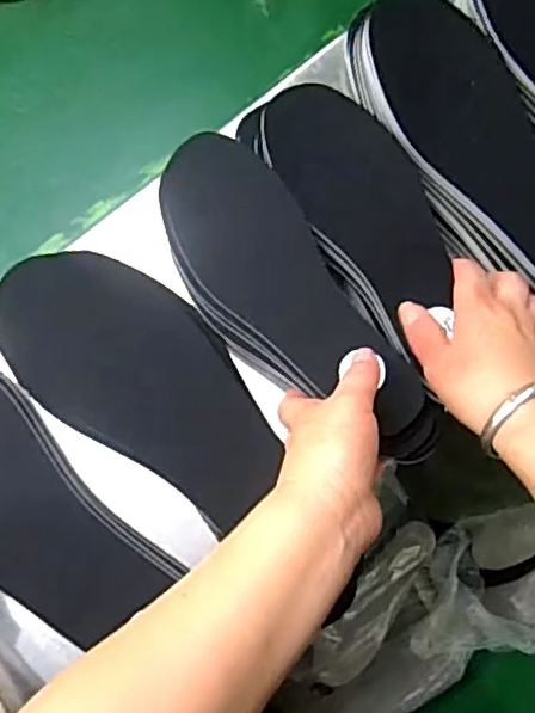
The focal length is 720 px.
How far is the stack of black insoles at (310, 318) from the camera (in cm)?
43.0
